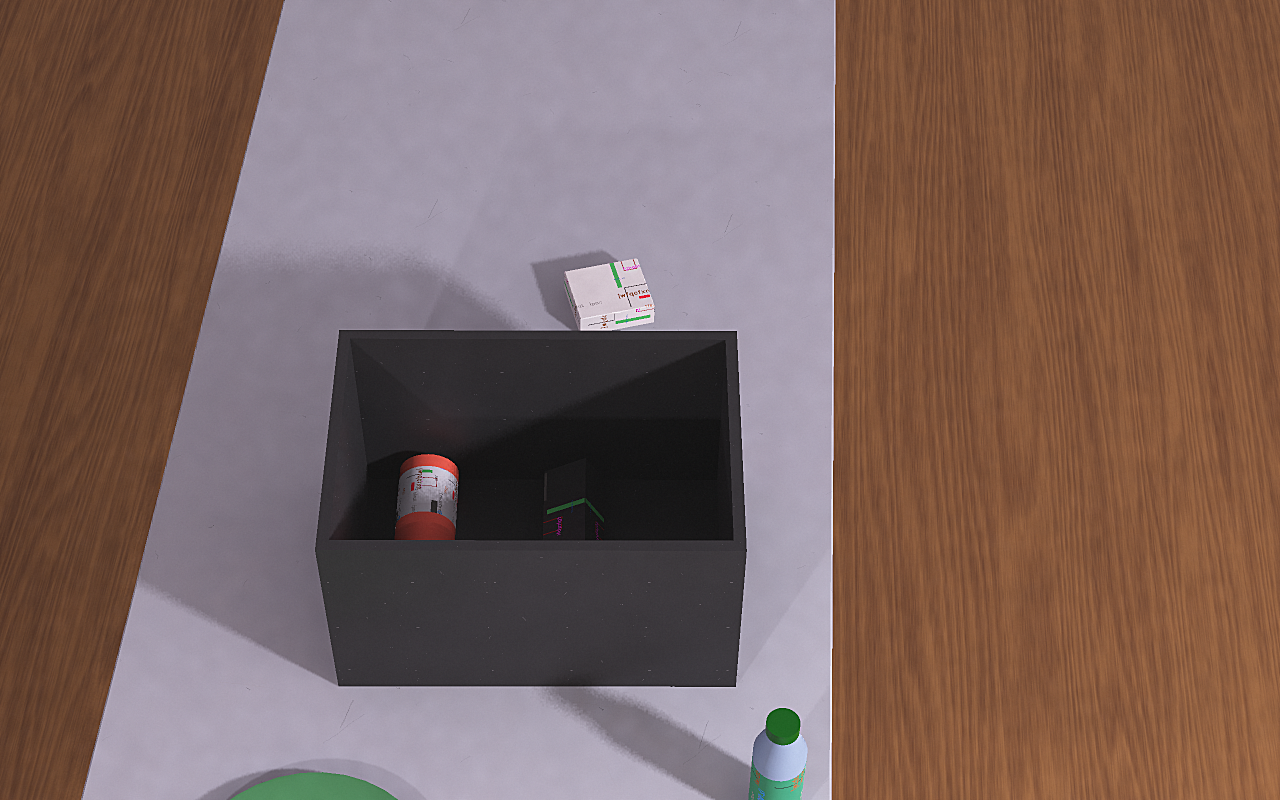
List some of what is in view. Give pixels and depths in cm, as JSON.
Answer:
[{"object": "box", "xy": [609, 296], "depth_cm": 239.9}]

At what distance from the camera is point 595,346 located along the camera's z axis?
6.924 ft

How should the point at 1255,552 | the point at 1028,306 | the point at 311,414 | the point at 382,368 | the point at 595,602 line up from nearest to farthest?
the point at 595,602 < the point at 382,368 < the point at 311,414 < the point at 1255,552 < the point at 1028,306

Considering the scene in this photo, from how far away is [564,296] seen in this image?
7.995ft

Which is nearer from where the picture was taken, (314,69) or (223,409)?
(223,409)

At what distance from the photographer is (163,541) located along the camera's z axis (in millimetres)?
2216

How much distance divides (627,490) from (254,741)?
0.458m

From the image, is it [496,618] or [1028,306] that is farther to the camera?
[1028,306]

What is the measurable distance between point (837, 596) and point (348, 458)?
1.221 m

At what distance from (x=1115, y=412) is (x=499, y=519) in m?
1.442

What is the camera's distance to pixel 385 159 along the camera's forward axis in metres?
2.574

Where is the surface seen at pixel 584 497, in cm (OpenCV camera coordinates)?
(-5.5, 9.6, 218.2)

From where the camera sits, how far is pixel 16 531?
10.537 feet

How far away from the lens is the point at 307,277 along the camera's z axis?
2.451 metres

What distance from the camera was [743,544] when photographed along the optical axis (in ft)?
6.392

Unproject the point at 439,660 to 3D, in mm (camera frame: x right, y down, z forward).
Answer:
(-189, 245, 2075)

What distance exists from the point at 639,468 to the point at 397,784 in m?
0.422

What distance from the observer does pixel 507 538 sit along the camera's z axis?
7.280ft
